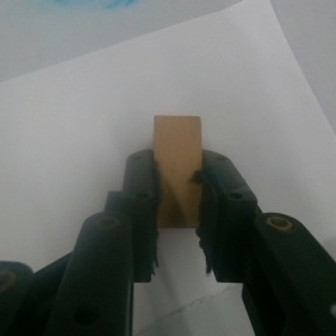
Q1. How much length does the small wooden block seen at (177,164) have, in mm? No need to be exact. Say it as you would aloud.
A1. Thirty-four millimetres

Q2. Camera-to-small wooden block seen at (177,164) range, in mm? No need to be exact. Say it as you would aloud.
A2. Ninety-three millimetres

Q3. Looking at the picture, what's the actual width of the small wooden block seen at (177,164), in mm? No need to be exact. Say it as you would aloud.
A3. Twelve millimetres

